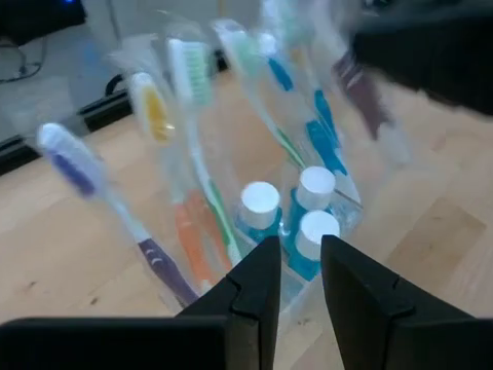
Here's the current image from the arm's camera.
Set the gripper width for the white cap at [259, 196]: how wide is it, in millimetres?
approx. 21 mm
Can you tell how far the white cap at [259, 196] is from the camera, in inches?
approx. 7.9 in
